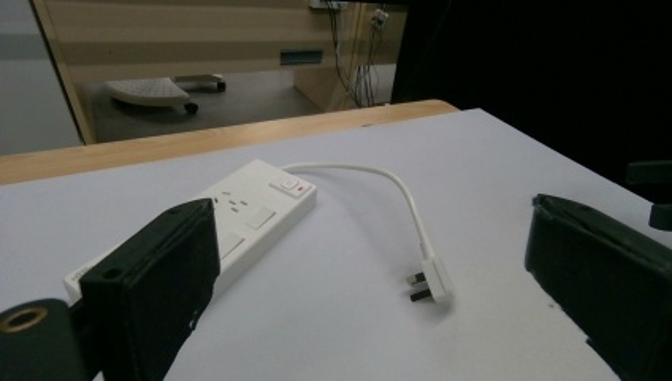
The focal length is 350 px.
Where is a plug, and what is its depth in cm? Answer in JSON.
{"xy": [433, 277], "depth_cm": 28.5}
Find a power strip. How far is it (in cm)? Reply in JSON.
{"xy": [262, 197], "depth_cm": 34.6}
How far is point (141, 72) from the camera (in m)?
1.255
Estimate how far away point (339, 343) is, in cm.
26.3
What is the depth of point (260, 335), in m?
0.259
